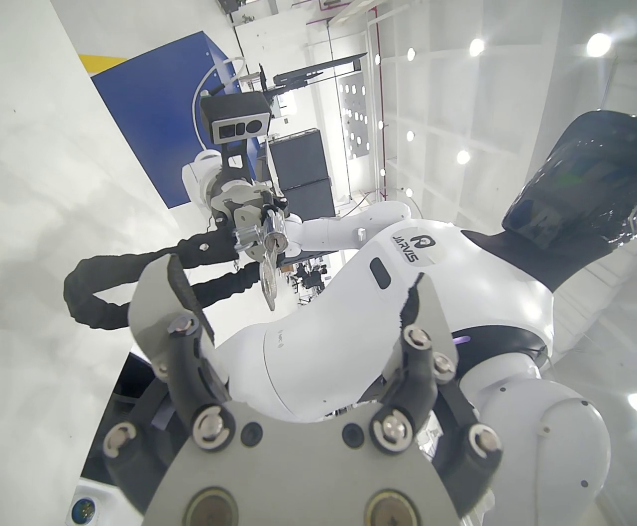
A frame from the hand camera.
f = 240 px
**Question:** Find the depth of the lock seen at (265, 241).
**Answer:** 0.18 m

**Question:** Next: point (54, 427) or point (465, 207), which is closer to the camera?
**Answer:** Point (54, 427)

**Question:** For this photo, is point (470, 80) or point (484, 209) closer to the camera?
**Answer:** Point (470, 80)

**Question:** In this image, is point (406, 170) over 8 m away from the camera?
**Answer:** No

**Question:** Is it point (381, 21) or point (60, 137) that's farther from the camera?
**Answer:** Point (381, 21)

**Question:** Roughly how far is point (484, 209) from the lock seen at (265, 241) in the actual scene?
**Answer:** 5.45 m

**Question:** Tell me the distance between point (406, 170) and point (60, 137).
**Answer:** 6.78 m

